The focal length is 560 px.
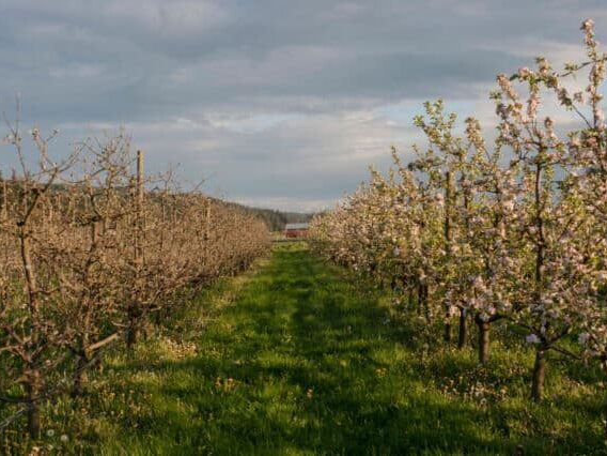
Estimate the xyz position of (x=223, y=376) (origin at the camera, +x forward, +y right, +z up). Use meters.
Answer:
(9.18, -1.29, -2.41)

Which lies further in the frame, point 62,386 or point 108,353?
point 108,353

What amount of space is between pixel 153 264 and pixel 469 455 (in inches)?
292

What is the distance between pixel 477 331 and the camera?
11911 millimetres

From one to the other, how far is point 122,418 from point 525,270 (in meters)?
6.18

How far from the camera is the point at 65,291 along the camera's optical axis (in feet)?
25.3

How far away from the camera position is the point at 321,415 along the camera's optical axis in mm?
7620

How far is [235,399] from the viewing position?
7.97 m

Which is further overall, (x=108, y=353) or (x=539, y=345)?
(x=108, y=353)

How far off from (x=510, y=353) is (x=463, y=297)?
107 inches

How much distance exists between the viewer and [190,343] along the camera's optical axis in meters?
11.8

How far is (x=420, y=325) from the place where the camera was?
12.4 meters

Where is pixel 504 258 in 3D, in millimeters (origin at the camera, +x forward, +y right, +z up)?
(7637, 2726, -412)

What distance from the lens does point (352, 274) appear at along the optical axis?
80.4 feet

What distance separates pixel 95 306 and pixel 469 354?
636 cm

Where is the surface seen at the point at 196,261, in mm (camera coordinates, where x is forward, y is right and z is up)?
(16337, -3103, -974)

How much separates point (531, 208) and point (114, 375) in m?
6.85

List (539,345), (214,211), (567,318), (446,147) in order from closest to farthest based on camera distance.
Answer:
1. (567,318)
2. (539,345)
3. (446,147)
4. (214,211)

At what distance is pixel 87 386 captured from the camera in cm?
830

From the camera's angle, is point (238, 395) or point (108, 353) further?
point (108, 353)

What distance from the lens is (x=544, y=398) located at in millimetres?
7713

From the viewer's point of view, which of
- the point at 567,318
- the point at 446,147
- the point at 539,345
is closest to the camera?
the point at 567,318

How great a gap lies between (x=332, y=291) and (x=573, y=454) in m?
13.9
